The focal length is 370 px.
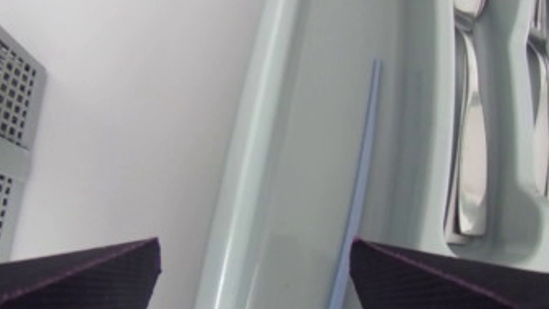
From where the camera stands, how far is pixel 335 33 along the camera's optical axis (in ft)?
0.706

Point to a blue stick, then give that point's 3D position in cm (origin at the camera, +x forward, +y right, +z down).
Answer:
(354, 205), at (18.7, 4.2, 2.6)

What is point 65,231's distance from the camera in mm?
189

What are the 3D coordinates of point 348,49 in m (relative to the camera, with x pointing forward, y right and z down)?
(0.212, 0.044, -0.062)

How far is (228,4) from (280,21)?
0.082m

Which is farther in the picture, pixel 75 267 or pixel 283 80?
pixel 283 80

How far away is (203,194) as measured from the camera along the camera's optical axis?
0.193 metres

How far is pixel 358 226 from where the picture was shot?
0.602 ft

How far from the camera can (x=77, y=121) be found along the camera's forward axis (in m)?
0.207

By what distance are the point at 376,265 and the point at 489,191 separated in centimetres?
13.0

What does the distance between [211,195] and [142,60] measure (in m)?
0.098

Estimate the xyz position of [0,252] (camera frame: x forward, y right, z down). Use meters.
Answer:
(0.172, -0.164, 0.060)

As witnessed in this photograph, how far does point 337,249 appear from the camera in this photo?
182 mm

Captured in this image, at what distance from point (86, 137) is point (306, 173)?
0.132 meters

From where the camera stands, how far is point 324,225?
0.185 m

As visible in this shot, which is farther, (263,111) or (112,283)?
(263,111)

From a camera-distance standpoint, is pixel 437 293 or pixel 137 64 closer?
pixel 437 293

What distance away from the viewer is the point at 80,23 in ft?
0.751
